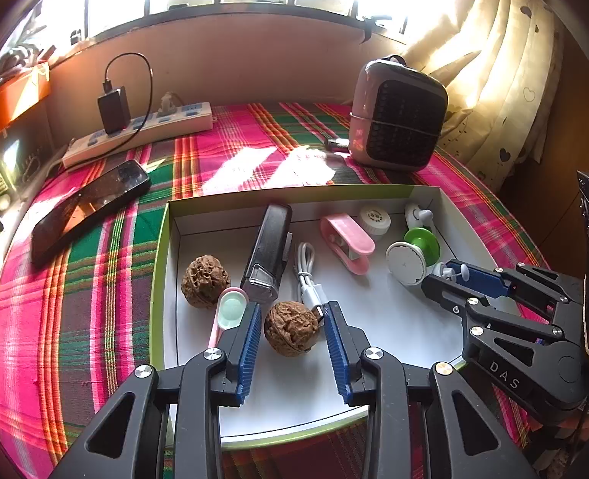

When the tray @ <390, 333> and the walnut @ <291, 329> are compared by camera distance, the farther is the tray.
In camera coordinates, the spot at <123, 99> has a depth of 22.9cm.
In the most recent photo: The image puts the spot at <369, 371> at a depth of 7.0cm.
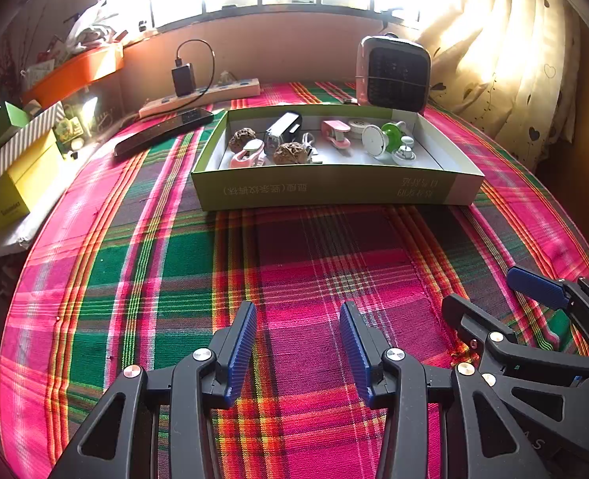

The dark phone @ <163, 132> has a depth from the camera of 28.1cm.
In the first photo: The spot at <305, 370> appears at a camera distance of 11.4cm.
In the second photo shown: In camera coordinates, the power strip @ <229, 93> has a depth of 39.1cm.
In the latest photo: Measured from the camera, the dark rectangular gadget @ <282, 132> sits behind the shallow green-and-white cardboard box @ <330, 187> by 4.9cm.
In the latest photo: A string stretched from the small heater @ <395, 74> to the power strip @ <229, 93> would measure 29.6cm.
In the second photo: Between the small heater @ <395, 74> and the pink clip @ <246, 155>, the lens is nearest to the pink clip.
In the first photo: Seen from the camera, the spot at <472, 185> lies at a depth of 30.2cm.
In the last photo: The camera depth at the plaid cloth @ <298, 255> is 15.1cm.
